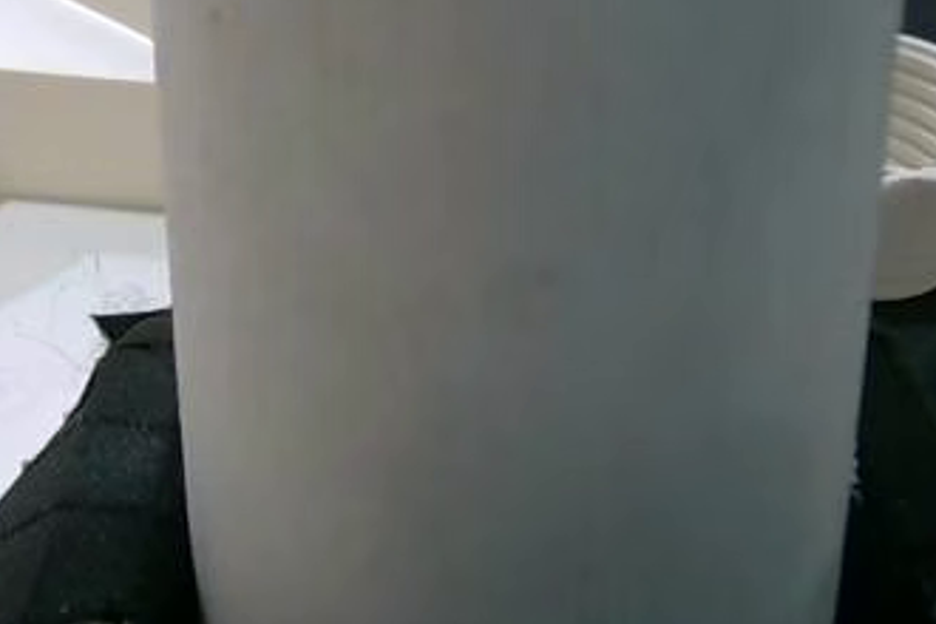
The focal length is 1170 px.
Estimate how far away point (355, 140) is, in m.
0.05
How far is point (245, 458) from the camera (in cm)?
5.9
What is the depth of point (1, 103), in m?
0.24
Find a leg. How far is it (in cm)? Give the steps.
Pixel: (517, 231)
Opposite edges: (168, 204), (872, 204)
Apparent span = 872 - 168 = 704 px
True span ≈ 3.5 cm
Distance = focal length · true span / apparent span = 1170 · 3.5 / 704 = 5.8 cm
